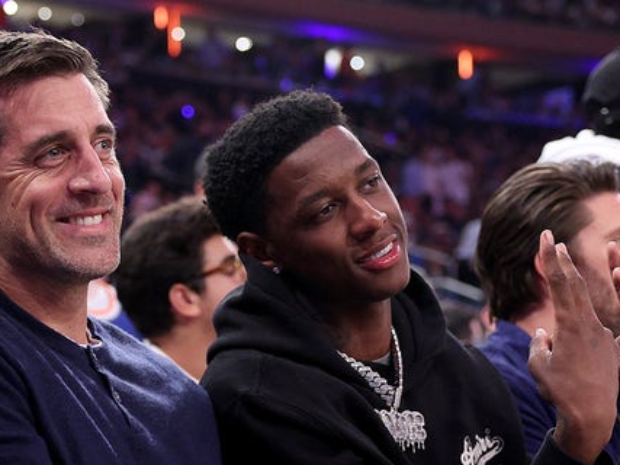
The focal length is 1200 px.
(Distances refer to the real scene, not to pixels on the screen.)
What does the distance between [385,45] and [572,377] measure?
17.0 meters

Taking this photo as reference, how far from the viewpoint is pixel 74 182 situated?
5.68ft

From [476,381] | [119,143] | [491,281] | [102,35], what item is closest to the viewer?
[476,381]

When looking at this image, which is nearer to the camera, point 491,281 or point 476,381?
point 476,381

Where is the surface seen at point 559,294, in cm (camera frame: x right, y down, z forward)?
(36, 9, 172)

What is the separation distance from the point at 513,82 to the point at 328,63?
4.18 meters

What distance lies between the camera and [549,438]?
172cm

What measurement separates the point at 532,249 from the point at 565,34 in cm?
1657

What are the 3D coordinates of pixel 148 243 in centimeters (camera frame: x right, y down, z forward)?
(-40, 3, 296)

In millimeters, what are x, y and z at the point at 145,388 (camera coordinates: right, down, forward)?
(-250, 239, 1844)

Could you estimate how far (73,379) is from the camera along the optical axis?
1680 mm

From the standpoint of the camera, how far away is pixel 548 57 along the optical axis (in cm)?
1877

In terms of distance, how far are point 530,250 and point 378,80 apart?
598 inches

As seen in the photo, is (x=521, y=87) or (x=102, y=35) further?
(x=521, y=87)

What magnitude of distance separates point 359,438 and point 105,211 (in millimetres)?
497

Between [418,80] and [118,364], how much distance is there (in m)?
18.2

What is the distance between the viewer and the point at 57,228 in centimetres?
172

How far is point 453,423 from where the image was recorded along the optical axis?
1.93 metres

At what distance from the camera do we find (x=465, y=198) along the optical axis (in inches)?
561

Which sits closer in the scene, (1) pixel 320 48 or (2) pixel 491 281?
(2) pixel 491 281

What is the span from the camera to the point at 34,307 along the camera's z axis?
1.75 m

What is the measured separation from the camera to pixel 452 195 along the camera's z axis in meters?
14.0

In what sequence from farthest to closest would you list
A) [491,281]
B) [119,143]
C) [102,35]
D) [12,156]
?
[102,35]
[119,143]
[491,281]
[12,156]
